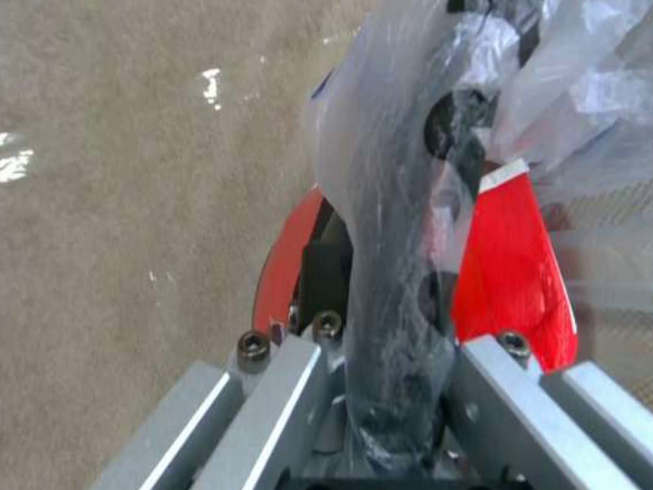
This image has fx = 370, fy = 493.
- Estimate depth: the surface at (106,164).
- 449 millimetres
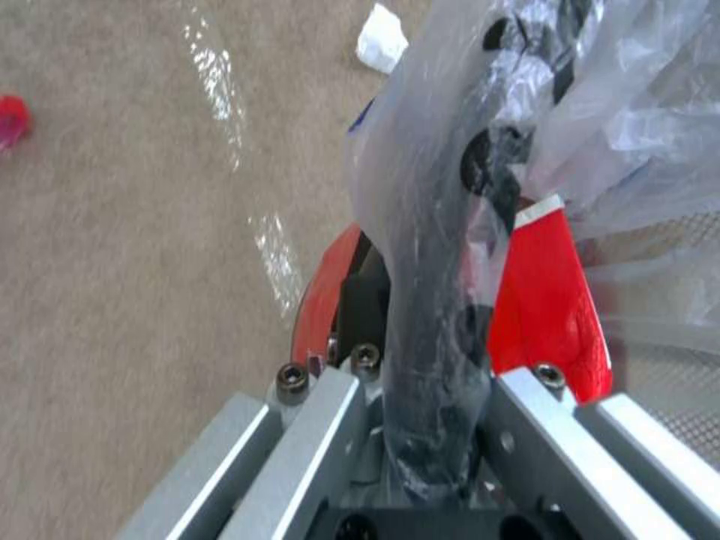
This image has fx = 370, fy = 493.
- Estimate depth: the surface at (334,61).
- 550 millimetres
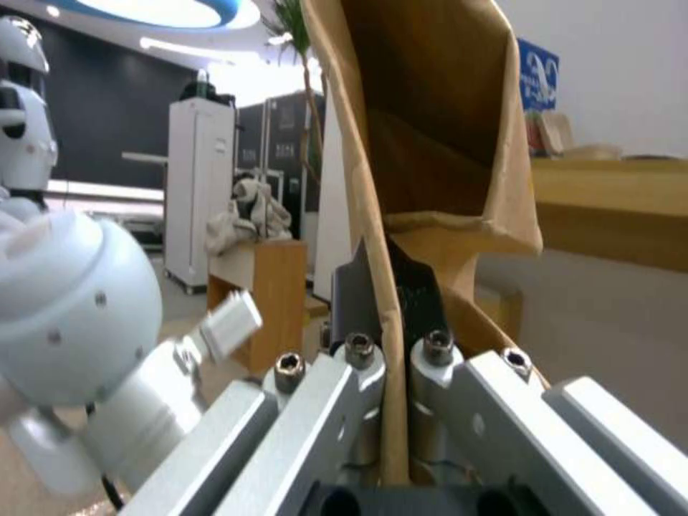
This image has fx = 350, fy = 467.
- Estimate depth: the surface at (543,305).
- 1539 millimetres
